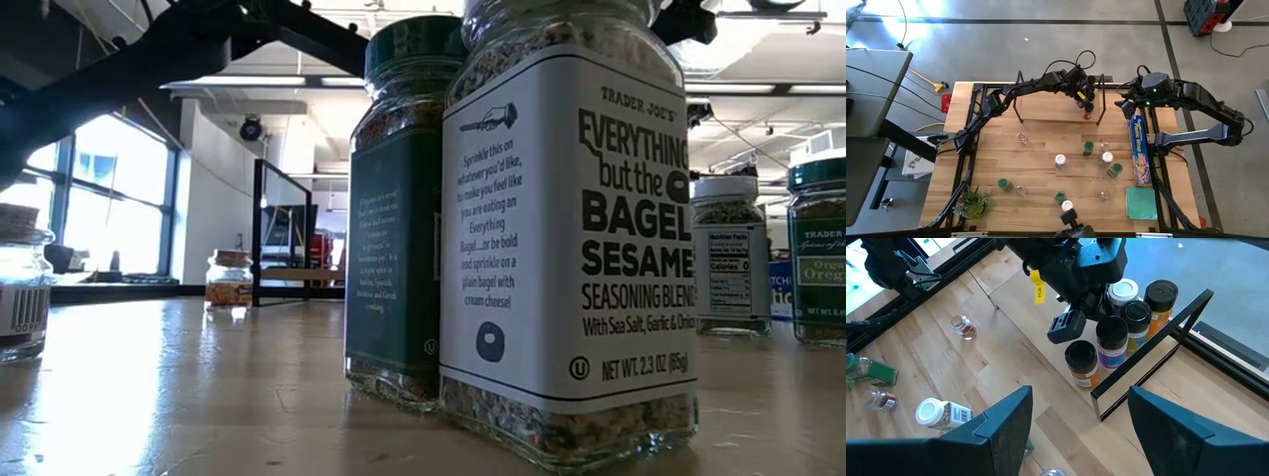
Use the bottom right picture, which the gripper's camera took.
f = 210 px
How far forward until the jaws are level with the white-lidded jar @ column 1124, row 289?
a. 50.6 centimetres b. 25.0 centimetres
b

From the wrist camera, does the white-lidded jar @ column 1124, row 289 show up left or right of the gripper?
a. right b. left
a

